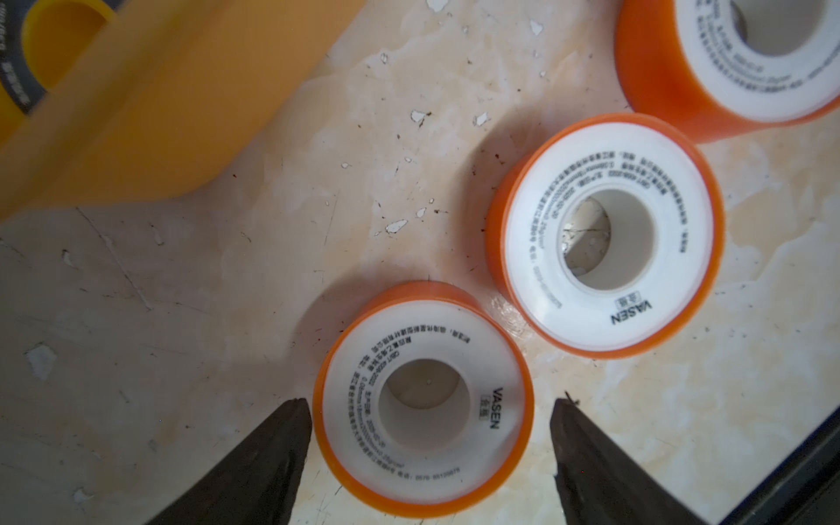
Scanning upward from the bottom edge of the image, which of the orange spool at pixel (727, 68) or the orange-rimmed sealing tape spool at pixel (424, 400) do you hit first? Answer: the orange-rimmed sealing tape spool
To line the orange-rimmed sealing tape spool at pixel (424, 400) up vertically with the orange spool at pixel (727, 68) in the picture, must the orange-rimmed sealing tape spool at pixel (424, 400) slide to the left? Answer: no
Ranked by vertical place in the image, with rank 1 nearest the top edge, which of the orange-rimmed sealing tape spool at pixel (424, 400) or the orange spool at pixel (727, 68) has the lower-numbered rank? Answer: the orange spool
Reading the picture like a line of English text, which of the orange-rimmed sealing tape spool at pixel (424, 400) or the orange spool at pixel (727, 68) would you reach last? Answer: the orange spool
